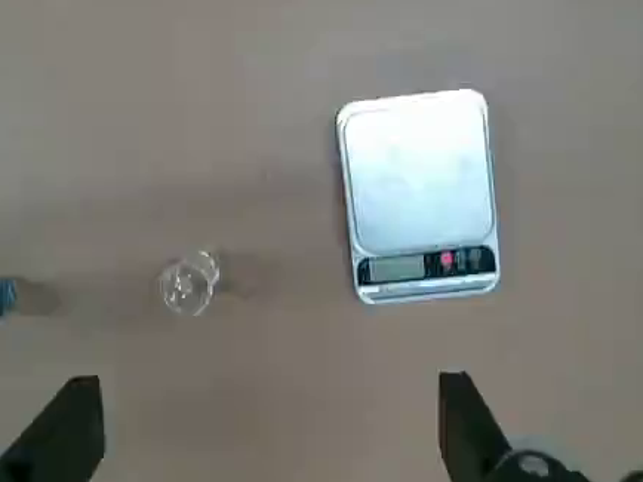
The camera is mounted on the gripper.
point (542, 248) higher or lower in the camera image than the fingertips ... Higher.
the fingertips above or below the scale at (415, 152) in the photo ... Below.
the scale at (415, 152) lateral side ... Right.
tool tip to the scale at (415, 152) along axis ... 40.1 cm.
